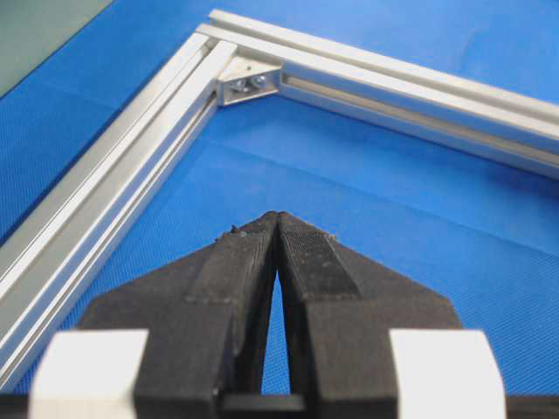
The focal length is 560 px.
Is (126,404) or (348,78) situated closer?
(126,404)

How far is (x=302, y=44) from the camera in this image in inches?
12.65

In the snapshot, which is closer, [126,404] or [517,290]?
[126,404]

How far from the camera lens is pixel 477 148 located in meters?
0.301

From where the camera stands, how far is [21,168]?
29.1 cm

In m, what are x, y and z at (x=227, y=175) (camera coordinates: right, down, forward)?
(-0.022, -0.016, 0.292)

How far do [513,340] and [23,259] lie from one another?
0.690 feet

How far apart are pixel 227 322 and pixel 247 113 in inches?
10.31

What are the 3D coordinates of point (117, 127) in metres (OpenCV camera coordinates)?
(-0.079, -0.040, 0.288)

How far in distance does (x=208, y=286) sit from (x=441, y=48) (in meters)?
0.341

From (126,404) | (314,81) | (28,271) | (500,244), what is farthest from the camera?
(314,81)

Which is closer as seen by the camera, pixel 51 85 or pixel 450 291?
pixel 450 291

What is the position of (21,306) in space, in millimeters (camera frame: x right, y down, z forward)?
(-97, 39, 216)

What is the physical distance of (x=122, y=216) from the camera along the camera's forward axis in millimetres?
263

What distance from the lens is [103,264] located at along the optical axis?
25.3 centimetres

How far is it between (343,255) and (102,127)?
0.241 meters

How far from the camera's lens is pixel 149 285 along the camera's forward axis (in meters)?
0.086

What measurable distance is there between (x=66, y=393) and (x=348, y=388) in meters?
0.032

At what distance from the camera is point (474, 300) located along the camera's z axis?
0.814 feet

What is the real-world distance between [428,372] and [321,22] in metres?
0.364

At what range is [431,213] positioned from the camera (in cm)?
28.0

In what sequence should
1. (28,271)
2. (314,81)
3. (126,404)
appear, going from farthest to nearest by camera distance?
(314,81) → (28,271) → (126,404)

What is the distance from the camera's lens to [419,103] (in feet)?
0.969
